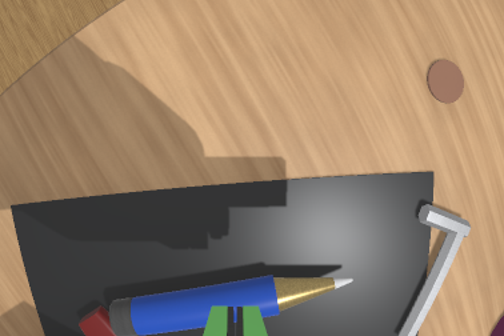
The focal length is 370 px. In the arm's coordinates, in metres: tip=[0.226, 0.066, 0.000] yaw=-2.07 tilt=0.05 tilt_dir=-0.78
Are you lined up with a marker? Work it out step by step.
Marker: at (201, 299)
Spot straight below the gripper: (233, 266)
Gap right in the image ~ -0.014 m
Gap up in the image ~ -0.009 m
Image right, in the arm's axes = (cos(yaw), sin(yaw)) = (cos(-2.07), sin(-2.07)) = (-0.479, -0.878)
Image up, in the arm's axes = (-sin(yaw), cos(yaw)) = (0.878, -0.479)
Move = gap right * image right + gap up * image up = -0.014 * (-0.479, -0.878) + (-0.009) * (0.878, -0.479) = (-0.001, 0.017) m
New position = tip + move = (0.226, 0.066) + (-0.001, 0.017) = (0.225, 0.083) m
Distance to move = sqrt((-0.001)**2 + 0.017**2) = 0.017 m
Lined up (within 0.02 m)? 0.017 < 0.02, so yes
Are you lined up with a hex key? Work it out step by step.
Hex key: at (438, 267)
Spot straight below the gripper: (233, 266)
Gap right in the image ~ 0.102 m
Gap up in the image ~ 0.000 m
Image right, in the arm's axes = (cos(yaw), sin(yaw)) = (cos(-2.07), sin(-2.07)) = (-0.479, -0.878)
Image up, in the arm's axes = (-sin(yaw), cos(yaw)) = (0.878, -0.479)
Move = gap right * image right + gap up * image up = 0.102 * (-0.479, -0.878) + 0.000 * (0.878, -0.479) = (-0.049, -0.090) m
New position = tip + move = (0.226, 0.066) + (-0.049, -0.090) = (0.177, -0.024) m
Distance to move = sqrt((-0.049)**2 + (-0.090)**2) = 0.102 m
Lined up (within 0.02 m)? 0.102 >= 0.02, so no
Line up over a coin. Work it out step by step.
Coin: at (445, 81)
Spot straight below the gripper: (233, 266)
Gap right in the image ~ 0.099 m
Gap up in the image ~ 0.089 m
Image right, in the arm's axes = (cos(yaw), sin(yaw)) = (cos(-2.07), sin(-2.07)) = (-0.479, -0.878)
Image up, in the arm's axes = (-sin(yaw), cos(yaw)) = (0.878, -0.479)
Move = gap right * image right + gap up * image up = 0.099 * (-0.479, -0.878) + 0.089 * (0.878, -0.479) = (0.031, -0.130) m
New position = tip + move = (0.226, 0.066) + (0.031, -0.130) = (0.257, -0.064) m
Distance to move = sqrt(0.031**2 + (-0.130)**2) = 0.134 m
Lined up already (within 0.02 m)? 0.134 >= 0.02, so no
